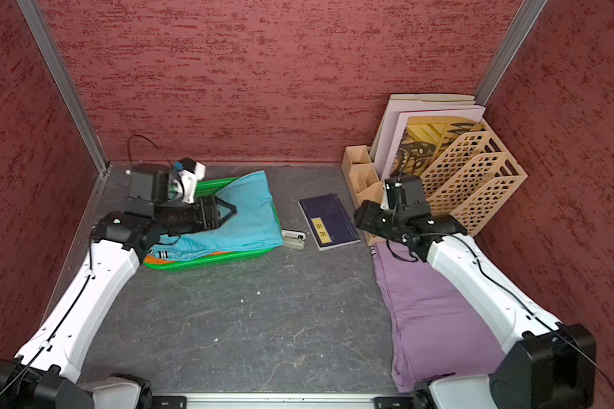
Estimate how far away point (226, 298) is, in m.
0.927
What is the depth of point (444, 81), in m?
1.021
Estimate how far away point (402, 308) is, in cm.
89.7
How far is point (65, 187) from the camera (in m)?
1.042
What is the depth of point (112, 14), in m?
0.875
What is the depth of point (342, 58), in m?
0.959
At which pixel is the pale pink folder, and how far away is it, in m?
(402, 107), 0.994 m
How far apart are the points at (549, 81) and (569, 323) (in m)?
0.542
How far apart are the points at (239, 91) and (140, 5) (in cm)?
33.3
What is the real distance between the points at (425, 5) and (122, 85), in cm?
83.1
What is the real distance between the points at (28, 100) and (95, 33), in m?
0.238
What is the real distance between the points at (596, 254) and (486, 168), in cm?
30.8
